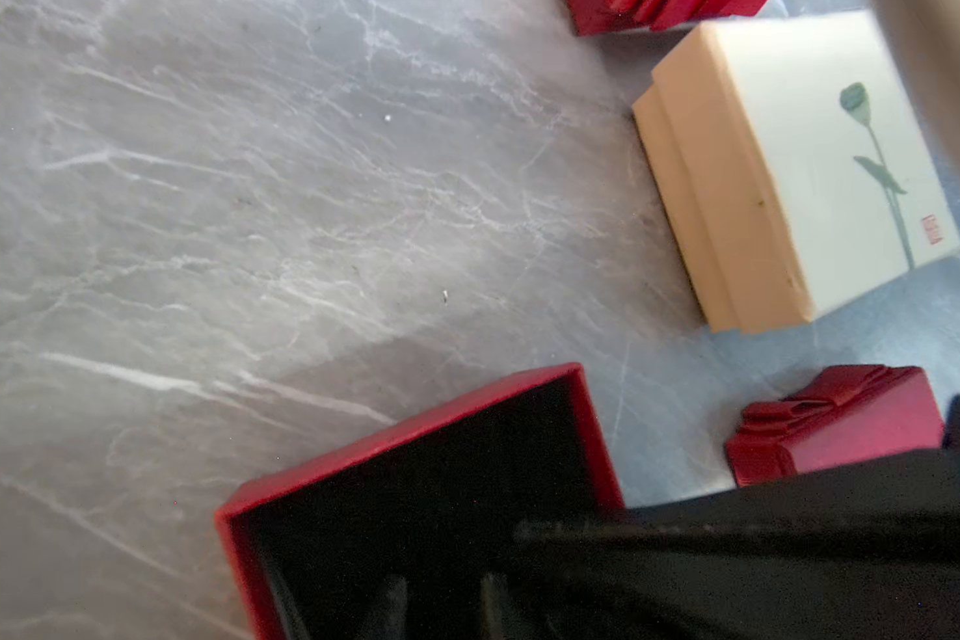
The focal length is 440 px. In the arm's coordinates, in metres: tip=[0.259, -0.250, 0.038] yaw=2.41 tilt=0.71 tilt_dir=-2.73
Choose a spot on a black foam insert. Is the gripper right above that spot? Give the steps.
Black foam insert: at (417, 513)
Going straight down, the gripper lands at: (419, 569)
Error right in the picture ≈ 0.000 m
Error up in the picture ≈ 0.013 m
Picture right, in the arm's axes = (cos(yaw), sin(yaw)) = (cos(2.41), sin(2.41)) = (-0.744, 0.668)
Picture up, in the arm's axes = (-sin(yaw), cos(yaw)) = (-0.668, -0.744)
Move = error right * picture right + error up * picture up = 0.000 * (-0.744, 0.668) + 0.013 * (-0.668, -0.744) = (-0.009, -0.010) m
New position = tip + move = (0.259, -0.250) + (-0.009, -0.010) = (0.250, -0.260) m
Length of the move = sqrt((-0.009)^2 + (-0.010)^2) = 0.013 m
Lined up (within 0.02 m)? 0.013 < 0.02, so yes
